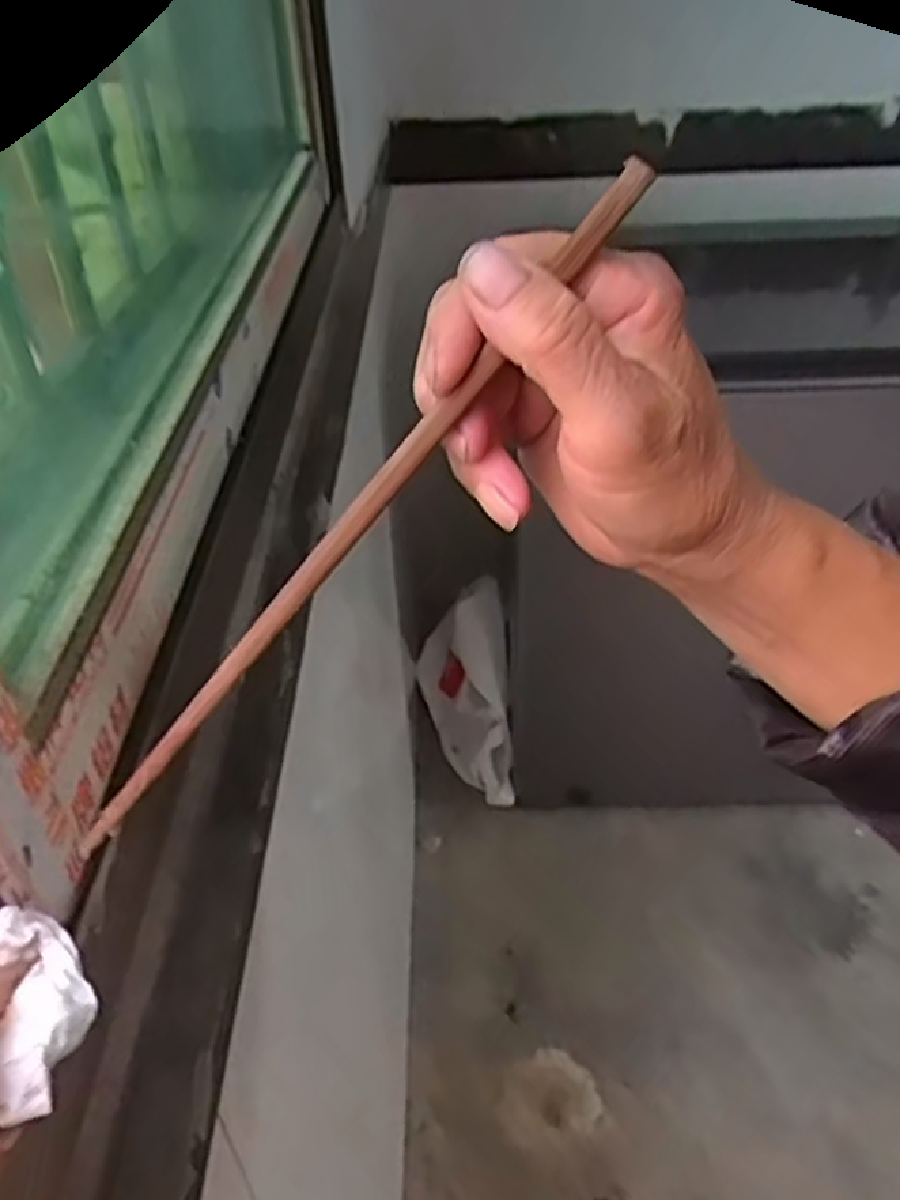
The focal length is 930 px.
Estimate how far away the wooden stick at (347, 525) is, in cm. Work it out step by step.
Opposite edges: (647, 162), (83, 857)
Actual size: about 23.6 cm
Size in pixels = sqrt((647 - 83)^2 + (857 - 162)^2) = 895 px
Depth = focal length * actual size / size in pixels = 930 * 23.6 / 895 = 24.5 cm
